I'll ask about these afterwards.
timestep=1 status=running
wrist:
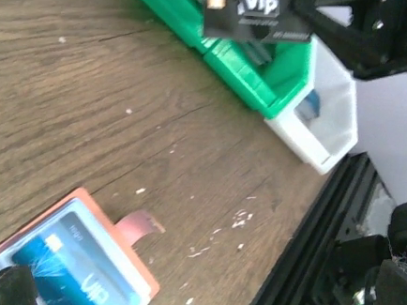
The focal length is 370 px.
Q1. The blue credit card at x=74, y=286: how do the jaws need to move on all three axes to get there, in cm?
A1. left 8.7 cm; down 11.3 cm; forward 11.2 cm

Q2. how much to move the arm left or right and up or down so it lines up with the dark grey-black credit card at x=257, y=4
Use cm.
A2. right 3.9 cm; up 5.7 cm

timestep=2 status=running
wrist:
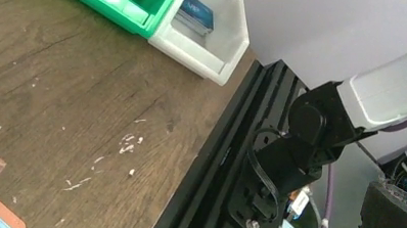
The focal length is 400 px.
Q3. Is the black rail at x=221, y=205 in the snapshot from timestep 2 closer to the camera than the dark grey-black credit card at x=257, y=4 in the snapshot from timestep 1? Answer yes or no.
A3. no

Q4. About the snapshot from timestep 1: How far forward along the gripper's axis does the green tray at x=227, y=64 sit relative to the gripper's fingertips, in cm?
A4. 36.2 cm

